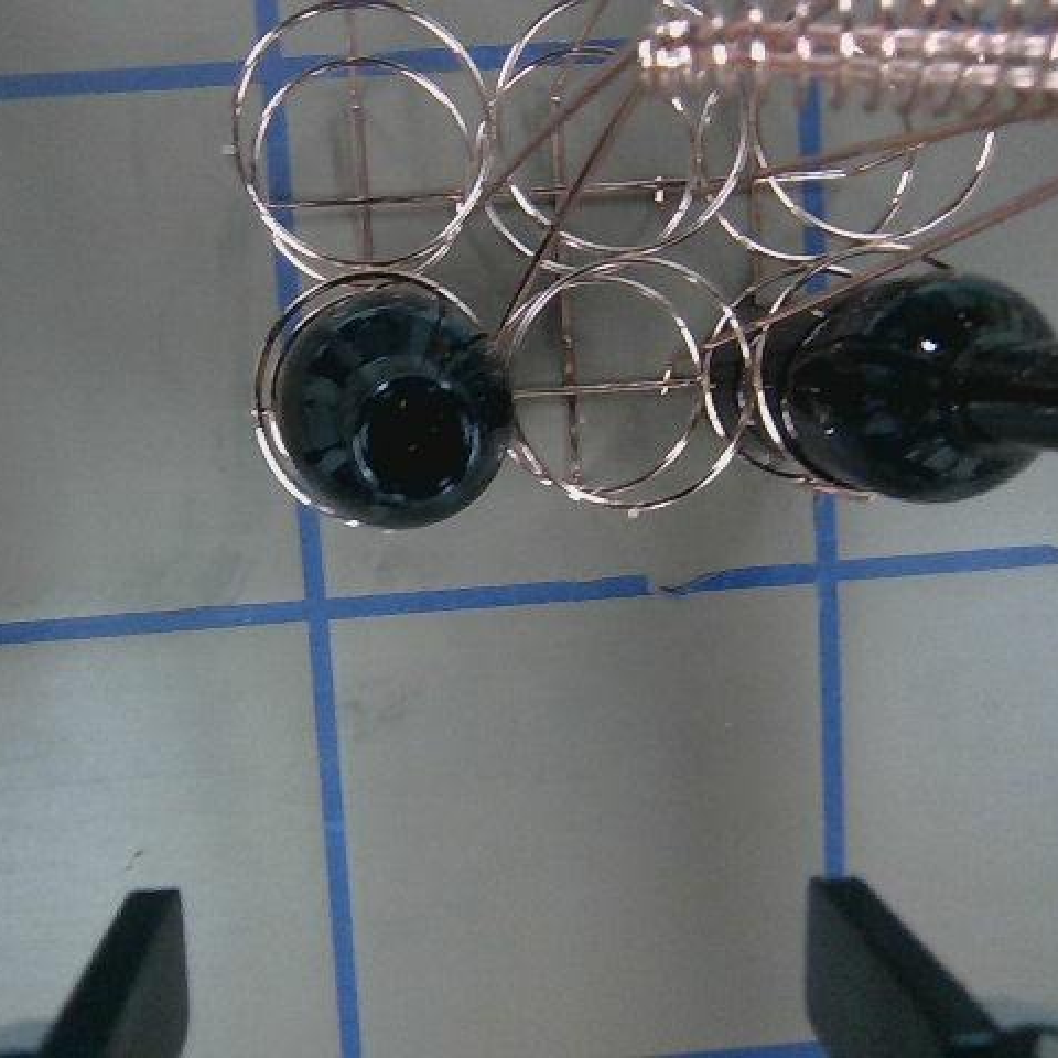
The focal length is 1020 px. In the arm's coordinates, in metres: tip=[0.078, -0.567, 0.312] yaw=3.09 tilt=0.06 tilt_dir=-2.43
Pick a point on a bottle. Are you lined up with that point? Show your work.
Bottle: at (395, 417)
Going straight down, the gripper lands at: (410, 623)
Offset right in the image ≈ -0.012 m
Offset up in the image ≈ 0.079 m
Image right, in the arm's axes = (cos(yaw), sin(yaw)) = (cos(3.09), sin(3.09)) = (-0.999, 0.052)
Image up, in the arm's axes = (-sin(yaw), cos(yaw)) = (-0.052, -0.999)
Move = offset right * image right + offset up * image up = -0.012 * (-0.999, 0.052) + 0.079 * (-0.052, -0.999) = (0.008, -0.080) m
Target = tip + move = (0.078, -0.567) + (0.008, -0.080) = (0.086, -0.647) m
Length of the move = sqrt(0.008^2 + (-0.080)^2) = 0.080 m
Lined up (within 0.02 m)? 0.080 >= 0.02, so no
